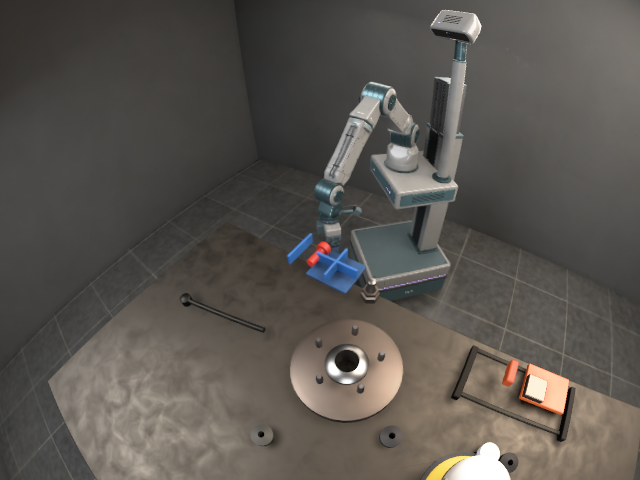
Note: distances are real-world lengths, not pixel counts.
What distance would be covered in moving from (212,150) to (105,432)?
99.98 inches

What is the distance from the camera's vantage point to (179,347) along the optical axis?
70.1cm

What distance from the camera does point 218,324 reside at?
75.6 centimetres

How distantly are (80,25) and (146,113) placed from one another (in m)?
0.915

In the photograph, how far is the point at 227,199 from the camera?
102.40 inches

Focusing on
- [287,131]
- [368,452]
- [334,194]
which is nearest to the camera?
[368,452]

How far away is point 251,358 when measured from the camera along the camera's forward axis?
0.680 metres

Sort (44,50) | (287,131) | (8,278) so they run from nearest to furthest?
(44,50) → (8,278) → (287,131)

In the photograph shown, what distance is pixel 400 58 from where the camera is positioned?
5.446 ft

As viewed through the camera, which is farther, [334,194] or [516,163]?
[516,163]

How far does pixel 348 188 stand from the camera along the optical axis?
102.72 inches

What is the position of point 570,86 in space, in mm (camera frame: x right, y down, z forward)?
(1443, -884, 1096)

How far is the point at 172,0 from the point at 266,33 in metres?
0.869

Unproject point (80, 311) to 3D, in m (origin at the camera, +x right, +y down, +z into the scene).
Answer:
(-1.833, 0.547, 1.690)

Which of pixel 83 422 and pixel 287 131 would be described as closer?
pixel 83 422

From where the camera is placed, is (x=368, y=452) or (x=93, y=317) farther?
(x=93, y=317)

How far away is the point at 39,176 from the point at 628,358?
13.800 ft

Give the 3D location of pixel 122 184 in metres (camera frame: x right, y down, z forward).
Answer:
(-1.563, -0.439, 1.944)

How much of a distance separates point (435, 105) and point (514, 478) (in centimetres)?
135.5

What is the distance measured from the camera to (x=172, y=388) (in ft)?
2.007

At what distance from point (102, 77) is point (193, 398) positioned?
213.3 cm

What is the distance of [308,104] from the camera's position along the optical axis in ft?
7.667

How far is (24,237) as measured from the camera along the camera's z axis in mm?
1331
